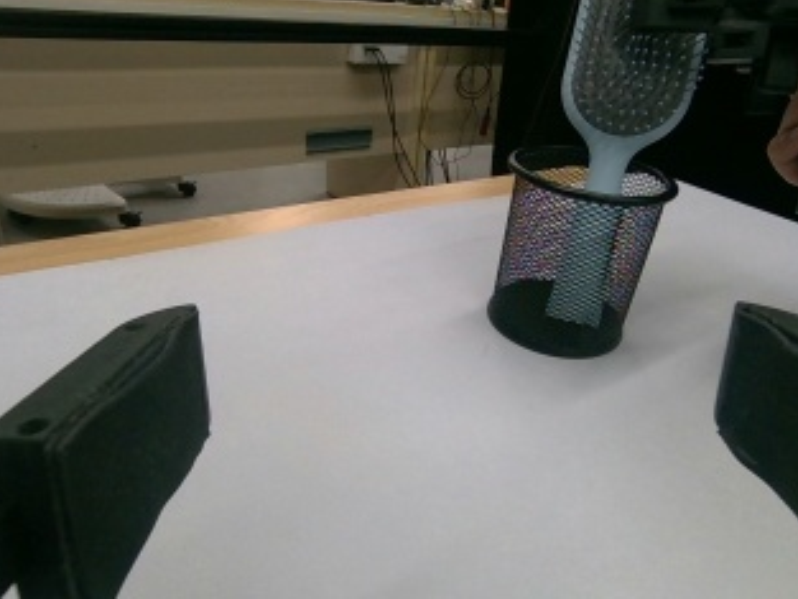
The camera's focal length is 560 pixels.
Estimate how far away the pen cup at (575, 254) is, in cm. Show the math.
Real span ≈ 7.3 cm
Edge pixels: (505, 235), (637, 272)
Apparent span = √((637 − 505)² + (272 − 235)²) = 137 px
Depth = focal length × real span ÷ apparent span = 560 × 7.3 ÷ 137 = 29.8 cm
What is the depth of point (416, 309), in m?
0.347
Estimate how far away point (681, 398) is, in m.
0.289
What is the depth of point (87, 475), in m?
0.061
